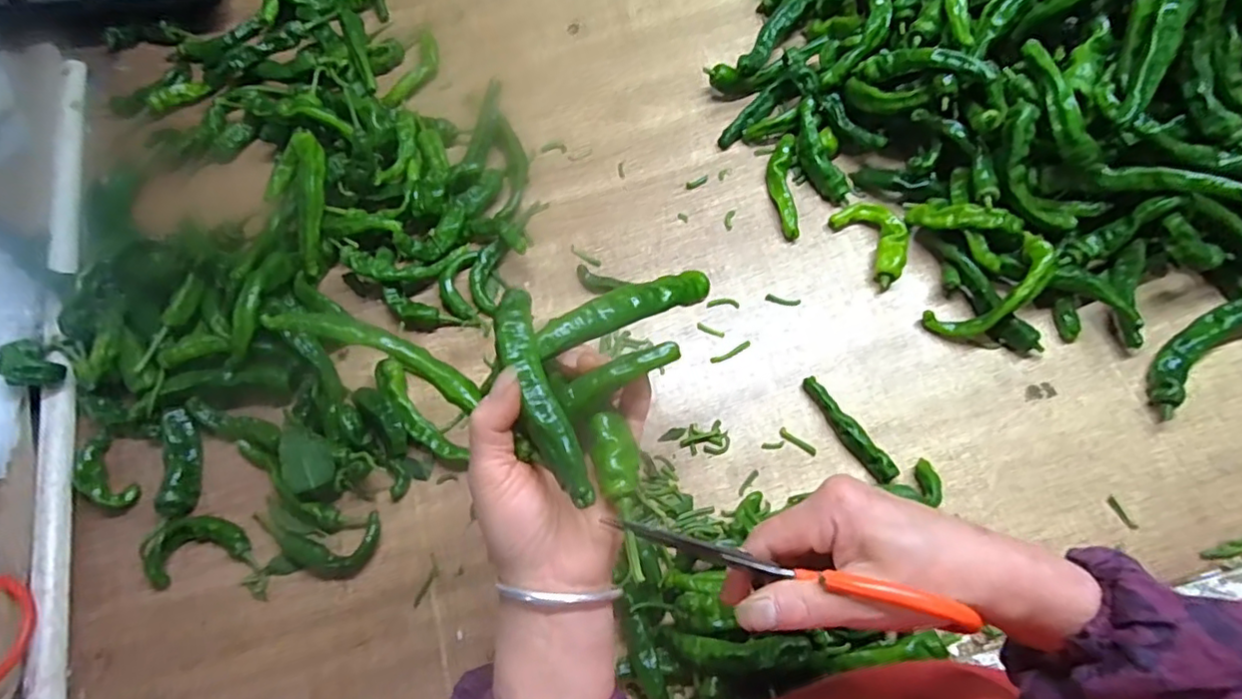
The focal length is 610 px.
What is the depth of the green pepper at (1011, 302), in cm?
53.4
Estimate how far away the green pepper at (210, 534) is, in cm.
51.7
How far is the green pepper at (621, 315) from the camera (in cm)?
35.8
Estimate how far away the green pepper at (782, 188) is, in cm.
61.0
